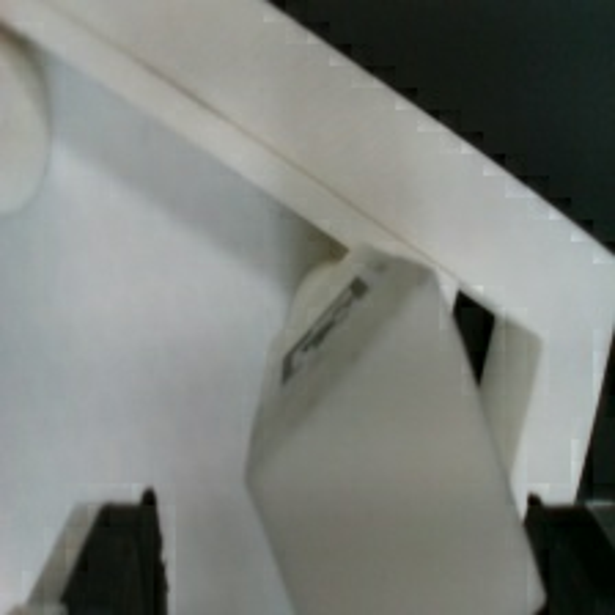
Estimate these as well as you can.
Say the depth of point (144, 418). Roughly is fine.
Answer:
6 inches
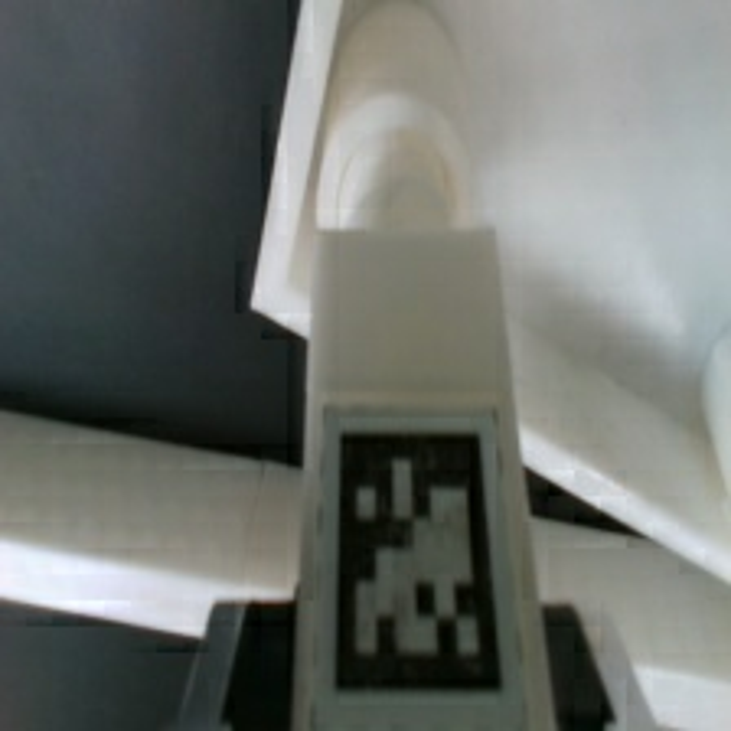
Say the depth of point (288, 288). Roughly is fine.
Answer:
5 inches
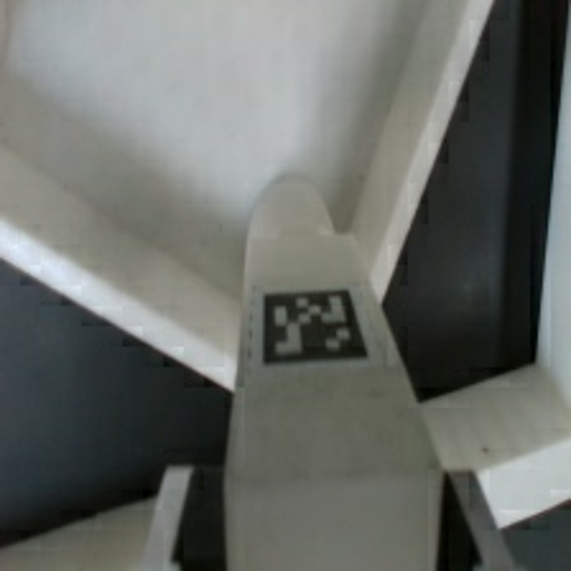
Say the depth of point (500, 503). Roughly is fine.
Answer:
6 inches
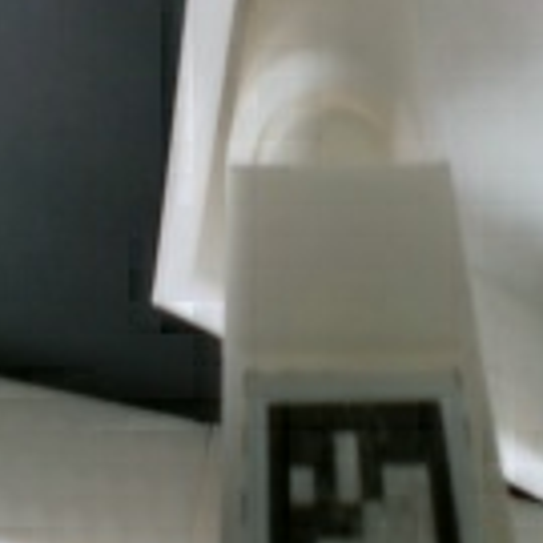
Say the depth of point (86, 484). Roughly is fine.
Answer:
7 inches
